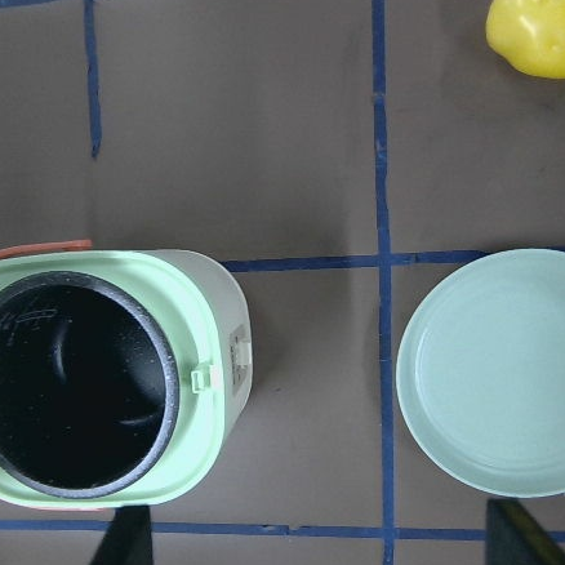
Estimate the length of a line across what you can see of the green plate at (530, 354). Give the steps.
True size: about 20.0 cm
Edge pixels: (528, 249), (528, 495)
Size in pixels = 495 - 249 = 246 px
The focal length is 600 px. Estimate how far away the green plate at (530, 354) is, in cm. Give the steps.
Depth = focal length * true size / size in pixels = 600 * 20.0 / 246 = 48.8 cm
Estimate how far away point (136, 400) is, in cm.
47.1
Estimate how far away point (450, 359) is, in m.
0.490
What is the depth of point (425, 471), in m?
0.513
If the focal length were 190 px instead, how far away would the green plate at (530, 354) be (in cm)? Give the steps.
Depth = focal length * true size / size in pixels = 190 * 20.0 / 246 = 15.4 cm
